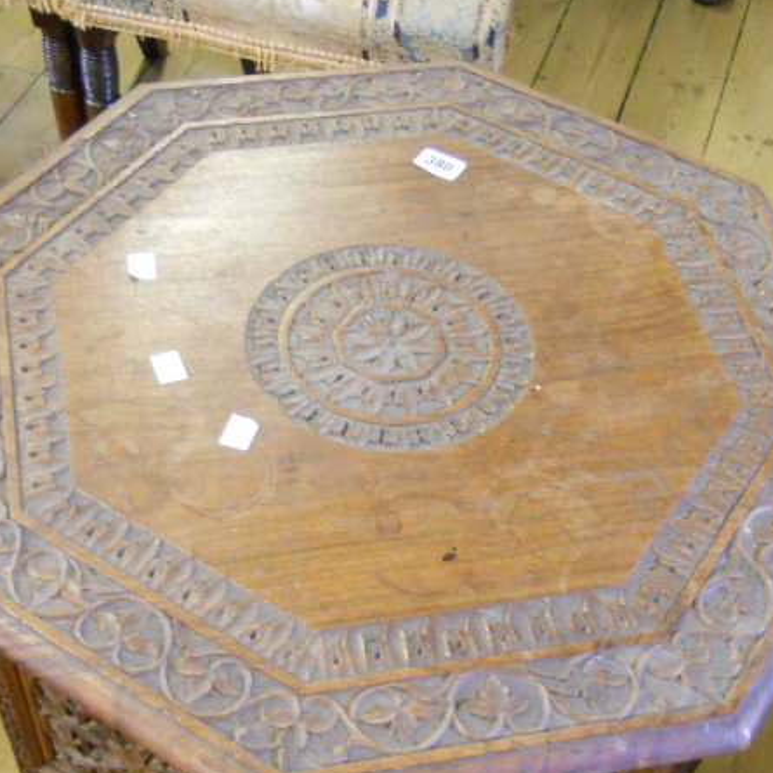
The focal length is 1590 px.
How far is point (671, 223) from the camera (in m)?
1.090
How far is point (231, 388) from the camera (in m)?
0.972
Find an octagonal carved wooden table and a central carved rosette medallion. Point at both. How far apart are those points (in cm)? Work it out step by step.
Octagonal carved wooden table: at (376, 528), depth ≈ 91.8 cm
Central carved rosette medallion: at (391, 346), depth ≈ 99.9 cm
Offset across the image ≈ 11.8 cm
Depth offset = 99.9 - 91.8 = 8.1 cm
Distance = √(offset across the image² + depth offset²) = √(11.8² + 8.1²) = 14.3 cm
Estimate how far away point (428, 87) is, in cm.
116.4
